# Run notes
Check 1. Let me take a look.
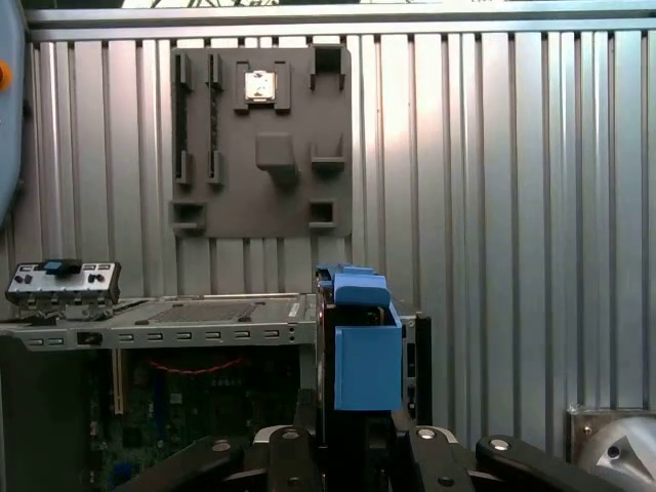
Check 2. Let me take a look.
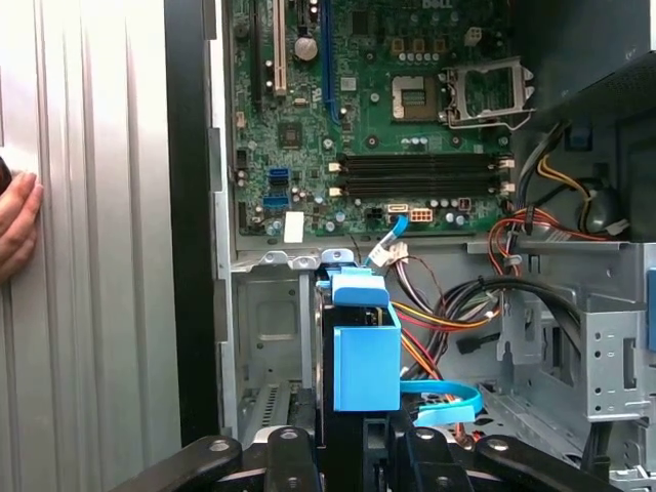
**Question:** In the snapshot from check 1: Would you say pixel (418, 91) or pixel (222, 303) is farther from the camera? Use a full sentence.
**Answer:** Between pixel (418, 91) and pixel (222, 303), the greater distance from the camera belongs to pixel (418, 91).

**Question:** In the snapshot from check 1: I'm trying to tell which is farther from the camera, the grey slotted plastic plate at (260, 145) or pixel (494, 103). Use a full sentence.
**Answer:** Given the grey slotted plastic plate at (260, 145) and pixel (494, 103), the farther one from the lens is pixel (494, 103).

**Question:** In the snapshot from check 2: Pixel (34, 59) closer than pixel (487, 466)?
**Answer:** No.

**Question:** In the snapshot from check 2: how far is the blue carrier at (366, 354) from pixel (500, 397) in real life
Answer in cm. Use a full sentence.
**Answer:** From pixel (500, 397) to the blue carrier at (366, 354) it is 30.3 cm.

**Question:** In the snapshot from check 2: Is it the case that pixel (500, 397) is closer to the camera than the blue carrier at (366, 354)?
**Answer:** No.

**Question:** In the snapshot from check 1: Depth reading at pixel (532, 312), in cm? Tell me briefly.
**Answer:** The camera sees pixel (532, 312) at a depth of 48.2 cm.

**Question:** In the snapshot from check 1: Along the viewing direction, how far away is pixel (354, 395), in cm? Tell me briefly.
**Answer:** Looking through the camera, pixel (354, 395) is about 11.7 cm away.

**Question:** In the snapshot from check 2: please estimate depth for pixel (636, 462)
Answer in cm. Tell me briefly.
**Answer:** The distance between the lens and pixel (636, 462) is 22.8 cm.

